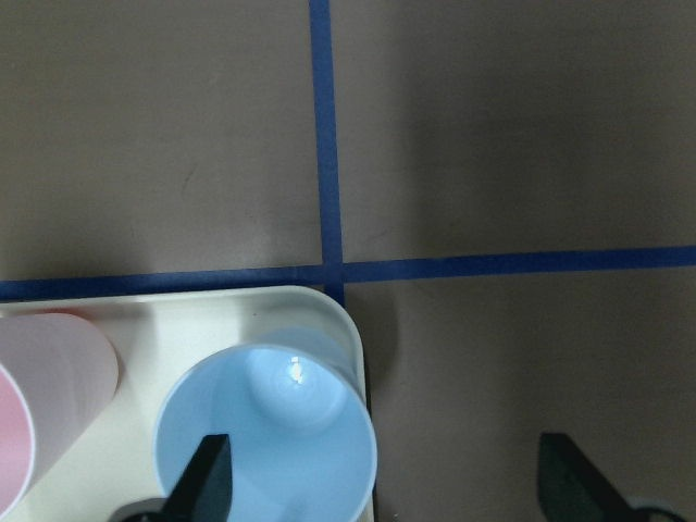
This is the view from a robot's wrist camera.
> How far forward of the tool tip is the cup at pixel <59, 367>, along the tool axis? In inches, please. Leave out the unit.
1.6
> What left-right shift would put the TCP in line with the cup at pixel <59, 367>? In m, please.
left 0.128
